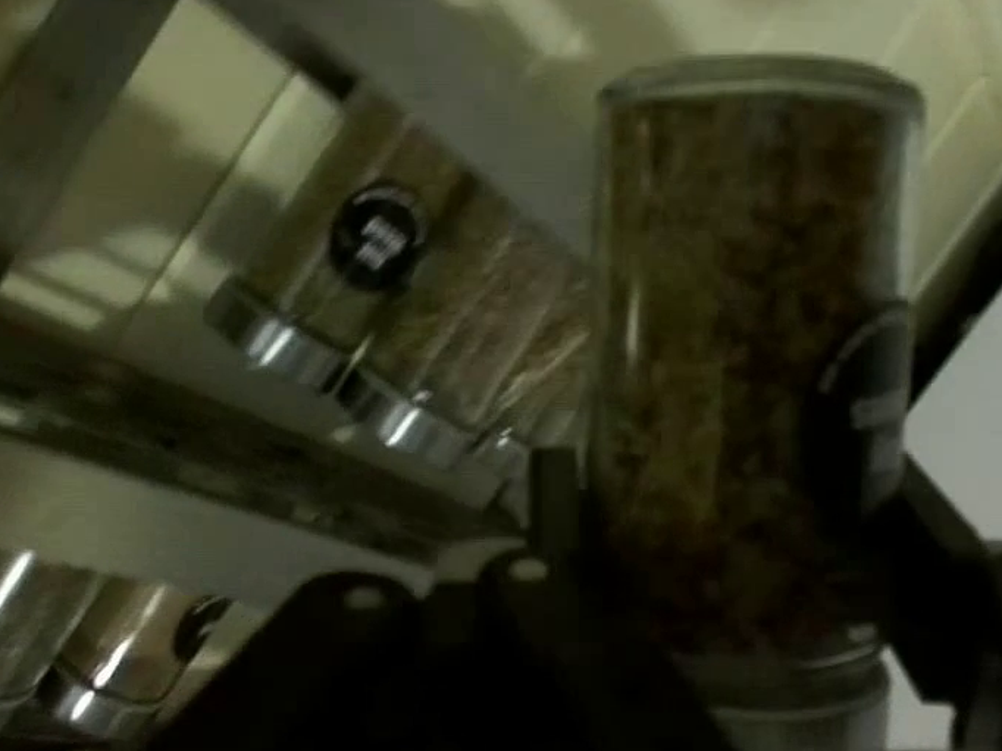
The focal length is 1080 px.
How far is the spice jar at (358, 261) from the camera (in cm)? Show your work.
Physical size ≈ 3.9 cm
Opposite edges: (286, 211), (398, 289)
Size in the image = √((398 − 286)² + (289 − 211)²) = 136 px
Distance from the camera = focal length × physical size ÷ size in the image = 1080 × 3.9 ÷ 136 = 31.0 cm
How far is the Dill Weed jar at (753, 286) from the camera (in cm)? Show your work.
Physical size ≈ 8.2 cm
Opposite edges: (737, 708), (763, 57)
Size in the image = √((763 − 737)² + (708 − 57)²) = 652 px
Distance from the camera = focal length × physical size ÷ size in the image = 1080 × 8.2 ÷ 652 = 13.6 cm
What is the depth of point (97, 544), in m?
0.256
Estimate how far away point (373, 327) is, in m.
0.329
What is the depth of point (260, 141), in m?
0.328
